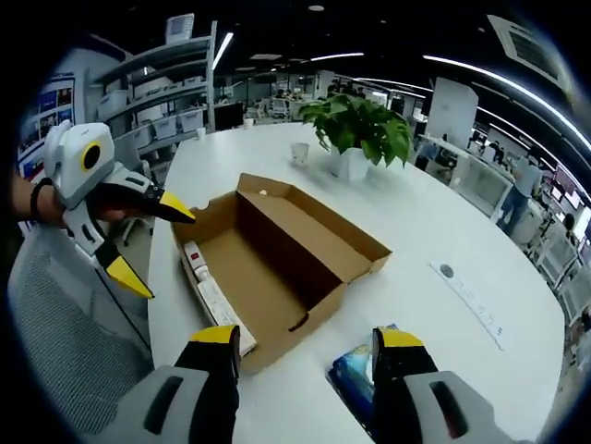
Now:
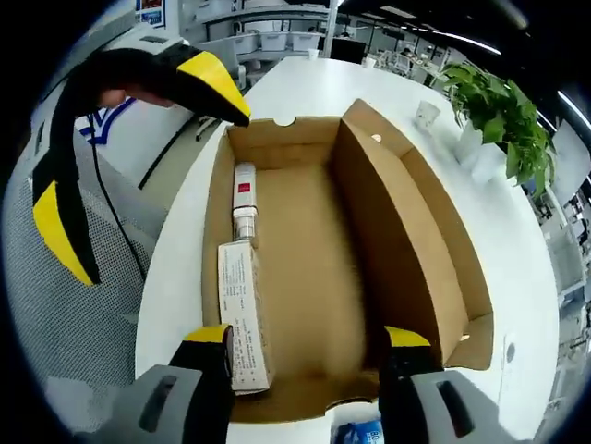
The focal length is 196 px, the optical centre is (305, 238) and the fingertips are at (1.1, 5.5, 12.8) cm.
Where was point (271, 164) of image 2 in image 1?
[204, 237]
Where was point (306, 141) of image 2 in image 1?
[220, 214]
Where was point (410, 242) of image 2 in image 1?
[303, 247]
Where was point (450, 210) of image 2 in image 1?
[328, 212]
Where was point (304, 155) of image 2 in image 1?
[222, 224]
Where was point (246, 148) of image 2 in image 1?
[186, 232]
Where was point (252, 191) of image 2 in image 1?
[200, 256]
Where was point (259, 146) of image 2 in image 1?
[193, 228]
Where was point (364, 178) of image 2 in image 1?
[261, 223]
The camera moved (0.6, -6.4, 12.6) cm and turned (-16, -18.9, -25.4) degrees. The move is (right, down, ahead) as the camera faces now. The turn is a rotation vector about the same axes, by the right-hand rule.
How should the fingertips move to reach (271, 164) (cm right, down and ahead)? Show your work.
Same point in image 1: (204, 237)
Lens distortion: too large to triangulate
Depth by eye: about 26.5 cm
Right of the camera: about -5.0 cm
Down from the camera: about -10.7 cm
Offset = (right, down, depth) - fingertips = (-5.0, -10.7, 26.5) - (1.1, 5.5, 12.8) = (-6.1, -16.2, 13.7) cm
Is that point where the fingertips would close? no
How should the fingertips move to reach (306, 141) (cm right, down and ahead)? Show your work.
Same point in image 1: (220, 214)
Lens distortion: small
Without the rotation = (220, 214) rotated by (16, 18.9, 25.4) degrees = (314, 138)
Disparity in x = 314 - 306 = 8 px, too small to triangulate
Depth by eye: about 24.4 cm
Right of the camera: about 0.1 cm
Down from the camera: about -13.3 cm
Offset = (right, down, depth) - fingertips = (0.1, -13.3, 24.4) - (1.1, 5.5, 12.8) = (-1.0, -18.8, 11.6) cm
Is that point where the fingertips would close? no
